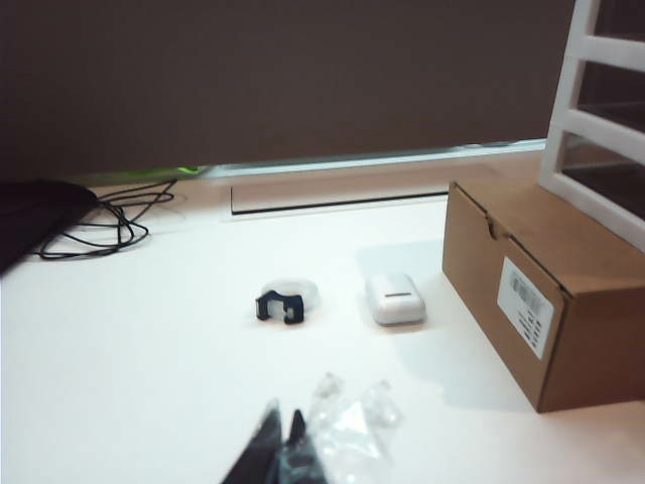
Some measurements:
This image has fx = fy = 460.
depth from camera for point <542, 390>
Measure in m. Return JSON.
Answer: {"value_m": 0.282}
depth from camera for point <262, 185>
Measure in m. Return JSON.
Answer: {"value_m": 0.645}
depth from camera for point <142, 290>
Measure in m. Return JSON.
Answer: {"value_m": 0.420}
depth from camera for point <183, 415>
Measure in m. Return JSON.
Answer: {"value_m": 0.294}
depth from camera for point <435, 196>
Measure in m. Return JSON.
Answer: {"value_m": 0.598}
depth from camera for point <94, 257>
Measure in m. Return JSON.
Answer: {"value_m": 0.475}
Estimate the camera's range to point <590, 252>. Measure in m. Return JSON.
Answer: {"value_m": 0.284}
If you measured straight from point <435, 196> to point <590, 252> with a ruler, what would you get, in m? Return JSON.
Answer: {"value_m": 0.322}
